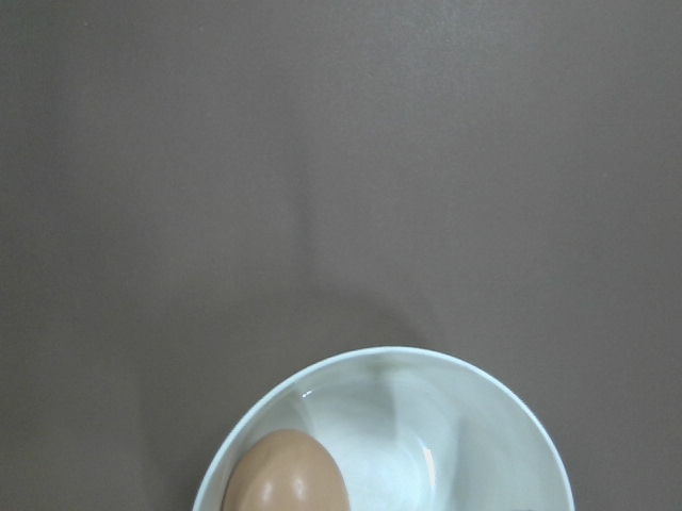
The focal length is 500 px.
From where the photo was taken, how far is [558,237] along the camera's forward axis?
214 mm

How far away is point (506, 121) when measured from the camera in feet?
0.699

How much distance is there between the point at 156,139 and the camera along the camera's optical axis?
18.9 centimetres

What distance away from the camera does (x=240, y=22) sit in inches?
7.73

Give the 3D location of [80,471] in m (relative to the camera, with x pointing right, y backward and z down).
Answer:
(-0.094, -0.178, 0.077)

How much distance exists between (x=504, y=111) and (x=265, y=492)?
17.5 centimetres

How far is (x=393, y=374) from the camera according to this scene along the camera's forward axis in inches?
7.31

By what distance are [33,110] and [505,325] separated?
20.2cm

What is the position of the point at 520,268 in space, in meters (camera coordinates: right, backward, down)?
(0.076, -0.211, 0.004)

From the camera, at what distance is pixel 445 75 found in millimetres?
210

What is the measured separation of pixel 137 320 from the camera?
184mm

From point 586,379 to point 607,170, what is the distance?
0.303 feet

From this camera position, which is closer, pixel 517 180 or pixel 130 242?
pixel 130 242

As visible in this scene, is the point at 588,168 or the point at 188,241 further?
the point at 588,168

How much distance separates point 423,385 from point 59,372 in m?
0.133

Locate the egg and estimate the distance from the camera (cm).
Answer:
(285, 474), 15.6 cm

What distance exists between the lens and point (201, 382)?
0.187 m
